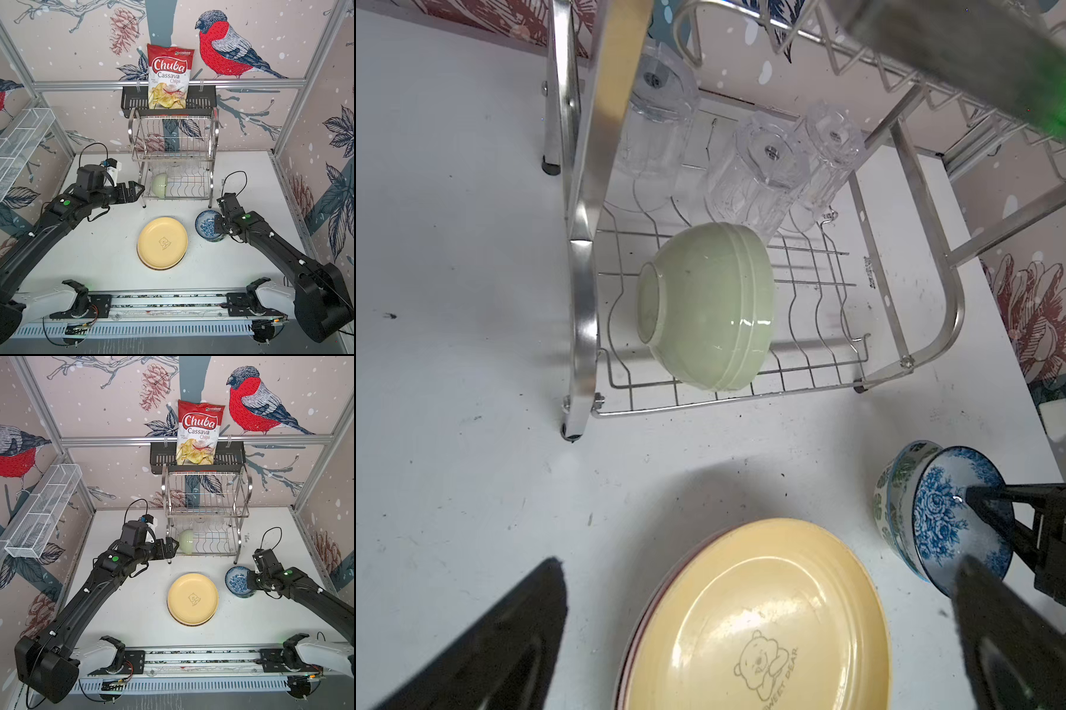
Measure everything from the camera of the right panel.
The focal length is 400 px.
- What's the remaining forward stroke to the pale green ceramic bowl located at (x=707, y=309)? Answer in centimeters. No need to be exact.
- 16 cm
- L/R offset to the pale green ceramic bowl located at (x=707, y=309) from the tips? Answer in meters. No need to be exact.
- left: 0.03 m
